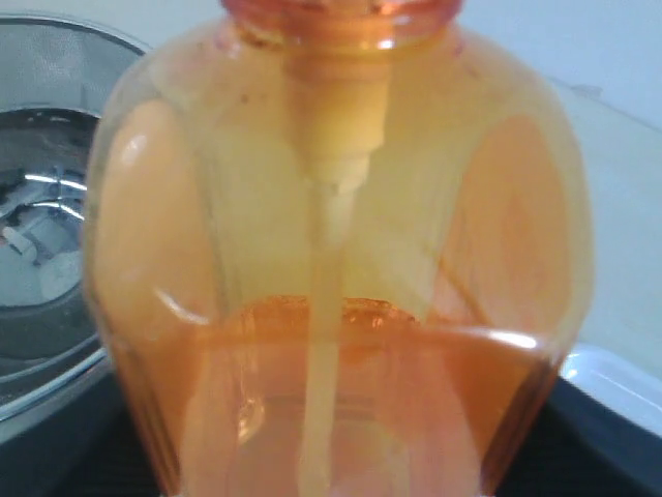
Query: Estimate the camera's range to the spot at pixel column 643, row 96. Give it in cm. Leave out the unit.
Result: 39.5
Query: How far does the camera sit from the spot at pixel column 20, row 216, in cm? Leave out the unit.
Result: 26.1
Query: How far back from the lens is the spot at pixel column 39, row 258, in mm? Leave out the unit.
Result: 256
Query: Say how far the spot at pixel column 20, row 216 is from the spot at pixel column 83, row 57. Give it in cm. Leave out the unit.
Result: 10.1
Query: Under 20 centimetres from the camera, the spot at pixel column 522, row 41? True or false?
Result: False.
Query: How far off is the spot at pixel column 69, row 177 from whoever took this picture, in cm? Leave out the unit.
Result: 26.8
